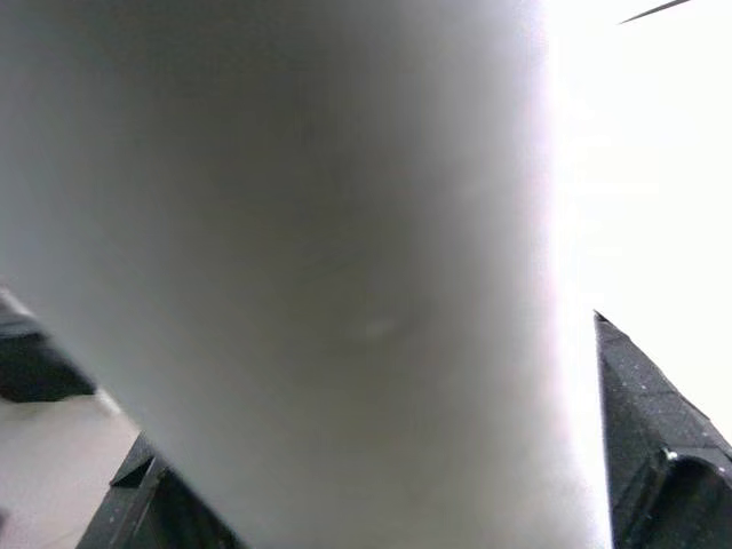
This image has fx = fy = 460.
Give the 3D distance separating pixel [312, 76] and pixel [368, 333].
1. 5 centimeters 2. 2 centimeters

2

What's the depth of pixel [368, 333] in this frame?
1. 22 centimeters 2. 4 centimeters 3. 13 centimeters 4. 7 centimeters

2

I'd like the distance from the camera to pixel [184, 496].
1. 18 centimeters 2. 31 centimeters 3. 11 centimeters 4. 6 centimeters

4

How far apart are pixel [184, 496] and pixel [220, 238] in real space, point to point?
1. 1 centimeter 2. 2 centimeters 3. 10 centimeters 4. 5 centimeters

4

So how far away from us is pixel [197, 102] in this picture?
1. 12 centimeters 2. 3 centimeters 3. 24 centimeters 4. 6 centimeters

2

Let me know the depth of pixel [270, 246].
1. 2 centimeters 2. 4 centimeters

2

